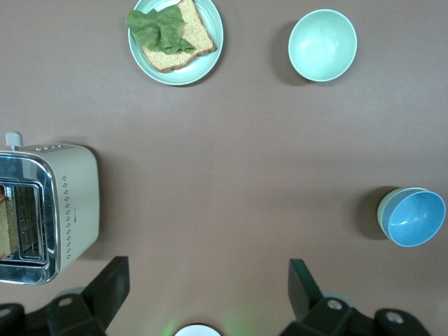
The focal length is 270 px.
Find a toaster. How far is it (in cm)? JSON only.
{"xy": [49, 181], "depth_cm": 46.9}
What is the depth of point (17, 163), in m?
0.462
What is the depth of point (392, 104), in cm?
60.2
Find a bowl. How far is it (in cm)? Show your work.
Position in the image: (323, 45)
Endpoints: (288, 45), (356, 45)
Span in pixels = 356 - 288 = 68 px
Real span ≈ 13.3 cm
Distance from the camera = focal length × real span / span in pixels = 270 × 13.3 / 68 = 52.8 cm
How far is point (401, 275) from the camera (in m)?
0.680
